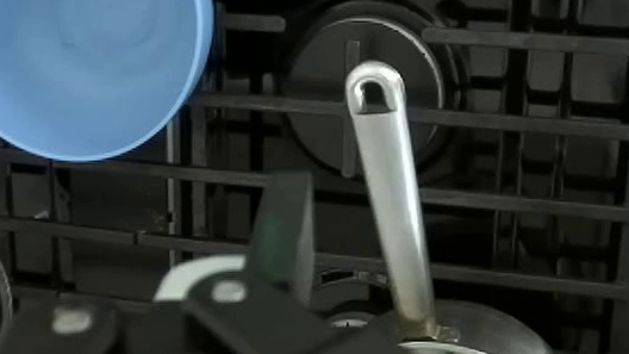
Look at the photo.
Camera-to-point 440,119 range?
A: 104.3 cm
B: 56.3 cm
B
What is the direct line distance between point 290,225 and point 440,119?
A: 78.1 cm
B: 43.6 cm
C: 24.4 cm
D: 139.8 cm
B
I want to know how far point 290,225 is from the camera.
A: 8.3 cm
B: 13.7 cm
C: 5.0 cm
B
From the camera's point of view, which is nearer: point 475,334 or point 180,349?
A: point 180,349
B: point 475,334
A
